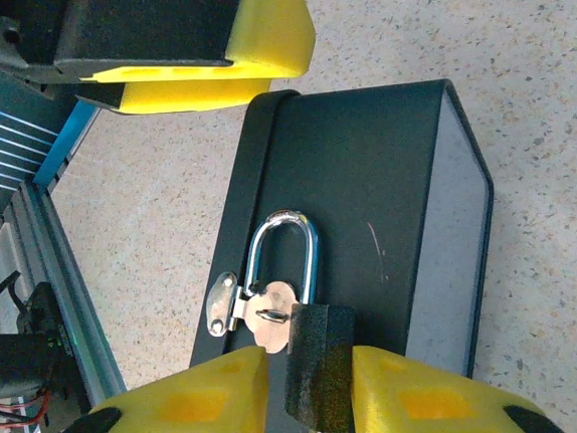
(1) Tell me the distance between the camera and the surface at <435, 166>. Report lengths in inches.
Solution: 4.5 in
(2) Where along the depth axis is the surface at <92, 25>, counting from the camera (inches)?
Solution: 3.3 in
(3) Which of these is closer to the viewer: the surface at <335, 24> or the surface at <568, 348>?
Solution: The surface at <568, 348>
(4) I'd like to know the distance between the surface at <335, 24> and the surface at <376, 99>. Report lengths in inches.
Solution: 8.7 in
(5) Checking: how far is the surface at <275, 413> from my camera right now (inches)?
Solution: 4.8 in
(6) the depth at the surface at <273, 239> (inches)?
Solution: 5.4 in
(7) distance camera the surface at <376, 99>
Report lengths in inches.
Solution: 5.0 in
